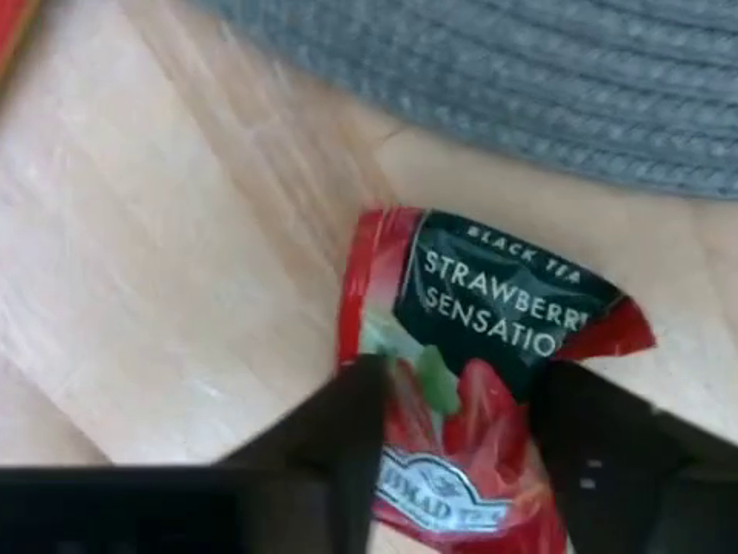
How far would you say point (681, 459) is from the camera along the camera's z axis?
5.7 cm

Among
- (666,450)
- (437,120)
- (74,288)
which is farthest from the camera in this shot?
(74,288)

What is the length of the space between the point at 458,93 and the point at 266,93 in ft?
0.103

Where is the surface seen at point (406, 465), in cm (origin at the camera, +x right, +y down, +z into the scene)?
(0.7, 3.5, 9.2)

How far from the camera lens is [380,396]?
87 millimetres

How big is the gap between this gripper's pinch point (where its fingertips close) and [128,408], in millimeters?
75

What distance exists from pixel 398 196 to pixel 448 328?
0.025 m

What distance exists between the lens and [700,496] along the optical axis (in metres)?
0.049

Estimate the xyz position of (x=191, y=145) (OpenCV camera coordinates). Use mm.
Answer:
(-30, -23, 88)

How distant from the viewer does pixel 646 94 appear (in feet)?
0.244

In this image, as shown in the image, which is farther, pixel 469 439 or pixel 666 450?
pixel 469 439

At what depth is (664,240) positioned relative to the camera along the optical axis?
87 mm

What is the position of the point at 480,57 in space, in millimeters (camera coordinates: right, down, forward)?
(17, -34, 75)

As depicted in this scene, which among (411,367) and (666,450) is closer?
(666,450)

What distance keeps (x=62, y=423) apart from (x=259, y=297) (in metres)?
0.061

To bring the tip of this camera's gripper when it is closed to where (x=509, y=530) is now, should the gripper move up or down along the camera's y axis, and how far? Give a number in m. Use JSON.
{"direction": "down", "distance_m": 0.029}

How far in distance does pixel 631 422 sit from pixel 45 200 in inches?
4.17

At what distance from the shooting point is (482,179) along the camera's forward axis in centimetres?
8.5

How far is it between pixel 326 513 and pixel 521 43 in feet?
0.230

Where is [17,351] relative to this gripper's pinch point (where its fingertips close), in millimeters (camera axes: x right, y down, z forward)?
(-94, -3, 4)

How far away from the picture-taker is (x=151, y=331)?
10.6cm

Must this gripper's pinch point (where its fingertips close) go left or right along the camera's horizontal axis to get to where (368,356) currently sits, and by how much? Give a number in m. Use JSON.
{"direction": "left", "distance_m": 0.020}

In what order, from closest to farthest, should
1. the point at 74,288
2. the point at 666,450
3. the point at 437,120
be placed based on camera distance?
the point at 666,450
the point at 437,120
the point at 74,288

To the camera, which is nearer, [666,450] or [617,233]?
[666,450]

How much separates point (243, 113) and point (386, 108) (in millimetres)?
24

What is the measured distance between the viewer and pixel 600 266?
9.0cm

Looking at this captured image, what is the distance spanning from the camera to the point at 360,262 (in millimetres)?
90
